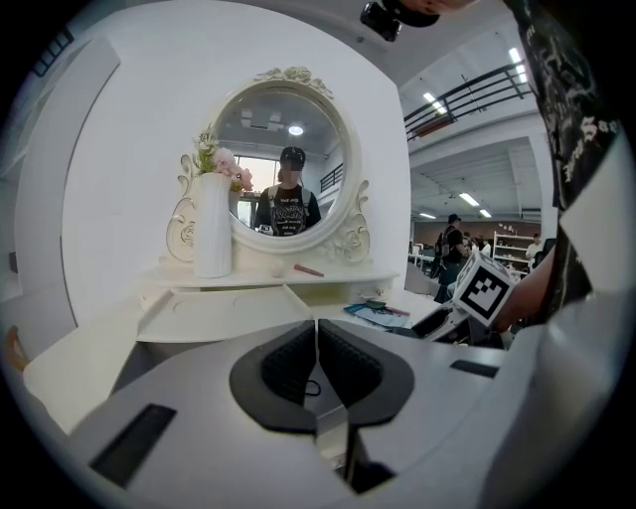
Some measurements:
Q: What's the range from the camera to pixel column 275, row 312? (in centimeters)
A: 22.0 cm.
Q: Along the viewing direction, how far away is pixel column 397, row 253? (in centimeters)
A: 65.5 cm.
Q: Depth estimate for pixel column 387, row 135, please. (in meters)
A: 0.575 m.
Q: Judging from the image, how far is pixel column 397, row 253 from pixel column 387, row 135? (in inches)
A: 22.4 in.
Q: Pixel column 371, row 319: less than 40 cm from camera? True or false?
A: True.
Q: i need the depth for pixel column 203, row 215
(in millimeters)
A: 279 mm.
